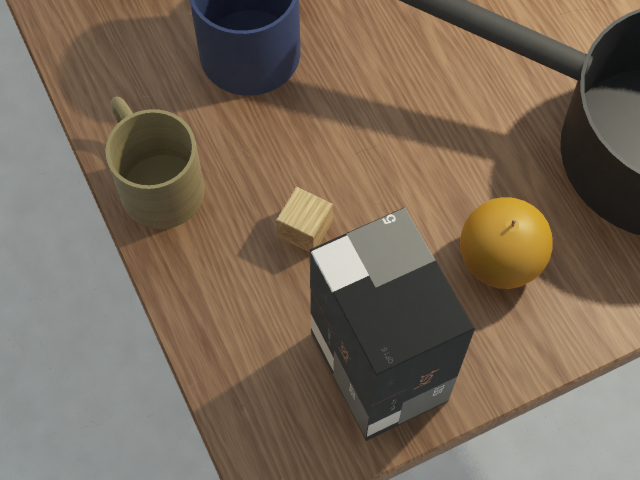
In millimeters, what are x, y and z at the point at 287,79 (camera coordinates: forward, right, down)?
(1012, -29, -141)

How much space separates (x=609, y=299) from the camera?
0.931 m

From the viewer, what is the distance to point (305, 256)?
94.6 centimetres

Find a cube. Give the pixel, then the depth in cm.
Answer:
[304, 219], 92.2 cm

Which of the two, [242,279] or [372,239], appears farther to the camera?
[242,279]

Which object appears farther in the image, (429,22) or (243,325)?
(429,22)

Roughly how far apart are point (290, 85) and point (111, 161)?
0.624 ft

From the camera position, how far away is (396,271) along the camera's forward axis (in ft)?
2.485

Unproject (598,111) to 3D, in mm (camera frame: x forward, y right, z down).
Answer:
(997, 241, -111)

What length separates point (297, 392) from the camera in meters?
0.899

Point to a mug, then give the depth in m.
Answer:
[154, 161], 0.977 m

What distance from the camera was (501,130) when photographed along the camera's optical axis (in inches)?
39.13

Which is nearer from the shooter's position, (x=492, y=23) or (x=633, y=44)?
(x=492, y=23)

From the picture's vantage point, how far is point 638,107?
0.999 meters

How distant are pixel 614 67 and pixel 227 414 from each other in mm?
446

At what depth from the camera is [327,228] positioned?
951 mm

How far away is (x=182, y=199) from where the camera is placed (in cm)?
92.3

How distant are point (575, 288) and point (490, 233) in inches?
3.99

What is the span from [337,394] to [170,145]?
251 mm
